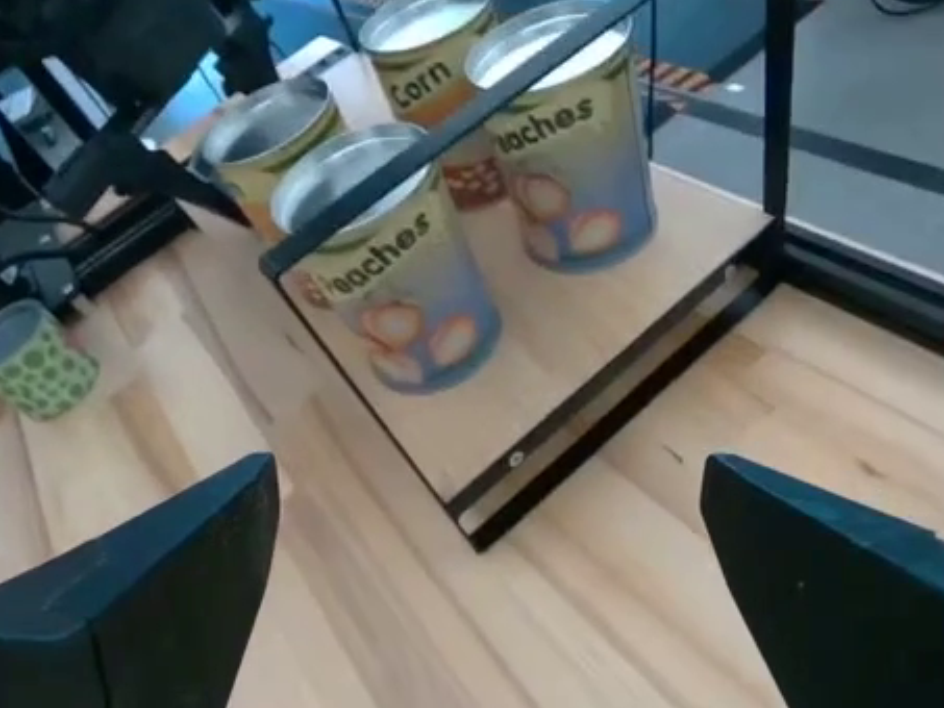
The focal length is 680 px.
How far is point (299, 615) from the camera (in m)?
0.32
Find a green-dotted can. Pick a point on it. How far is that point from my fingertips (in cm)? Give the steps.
Where the fingertips would meet: pixel (500, 478), depth: about 10.9 cm
Green-dotted can: pixel (17, 357), depth: about 43.8 cm
Forward = object depth - fingertip depth = 43.8 - 10.9 = 32.9 cm
Right of the fingertips: about -28.1 cm
Down from the fingertips: about -2.3 cm
Distance = sqrt(forward^2 + right^2 + down^2) = sqrt(32.9^2 + (-28.1)^2 + (-2.3)^2) = 43.3 cm
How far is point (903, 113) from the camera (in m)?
1.53
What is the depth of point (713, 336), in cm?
33.2
